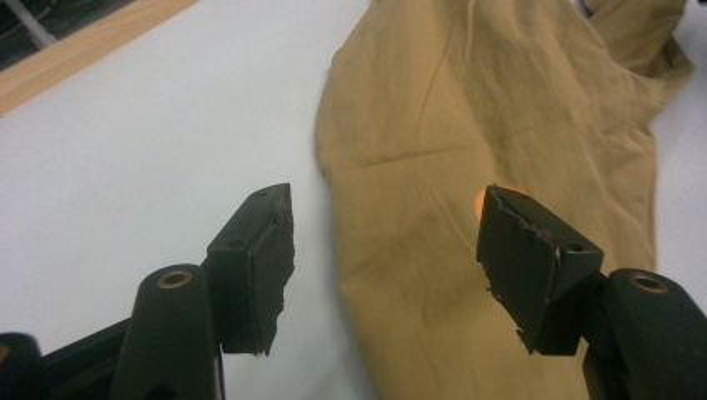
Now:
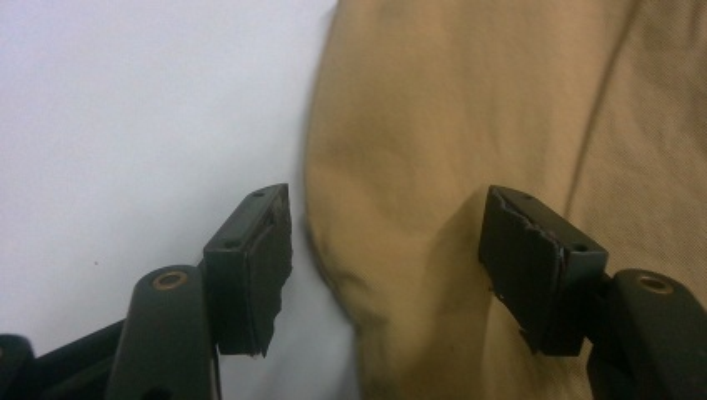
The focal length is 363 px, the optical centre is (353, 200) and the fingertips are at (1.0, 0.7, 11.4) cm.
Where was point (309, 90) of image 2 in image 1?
[319, 98]
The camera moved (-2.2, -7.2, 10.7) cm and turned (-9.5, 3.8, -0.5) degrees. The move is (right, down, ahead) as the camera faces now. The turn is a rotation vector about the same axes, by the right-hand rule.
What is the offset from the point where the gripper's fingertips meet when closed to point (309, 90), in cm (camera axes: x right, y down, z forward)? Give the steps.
Match in image 1: (319, 98)
Lens distortion: small
With the camera's turn undone = (319, 98) rotated by (9.5, -3.8, 0.5) degrees = (293, 28)
Parallax in y = 28 - 90 = -62 px
Pixels from centre = 28 - 200 = -172 px
Depth = (focal length * move down - pixels from centre * move ahead) / parallax = (363 * (-7.2) - (-172) * 10.7) / (-62) = (-2613.6 - (-1840.4)) / (-62) = -773.2 / (-62) = 12.5 cm
Right of the camera = (x - centre x) * depth / focal length = (309 - 353) * 12.5 / 363 = -1.5 cm
Down from the camera = (y - centre y) * depth / focal length = (90 - 200) * 12.5 / 363 = -3.8 cm
Offset = (right, down, depth) - fingertips = (-1.5, -3.8, 12.5) - (1.0, 0.7, 11.4) = (-2.5, -4.5, 1.1) cm
Would the fingertips close on that exact spot? no
